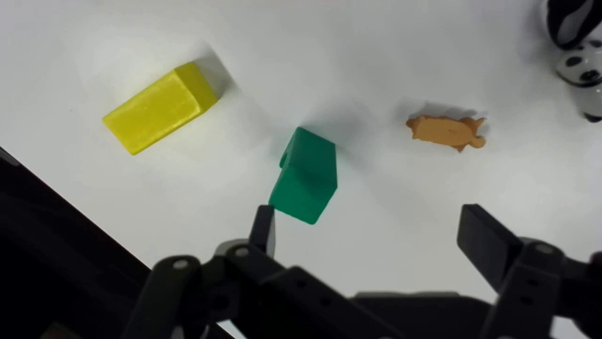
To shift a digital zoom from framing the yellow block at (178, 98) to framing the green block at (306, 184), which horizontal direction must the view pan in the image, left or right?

Right.

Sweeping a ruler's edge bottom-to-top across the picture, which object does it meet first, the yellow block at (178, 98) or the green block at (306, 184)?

The green block.

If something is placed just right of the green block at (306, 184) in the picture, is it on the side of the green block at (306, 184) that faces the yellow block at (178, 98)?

No.

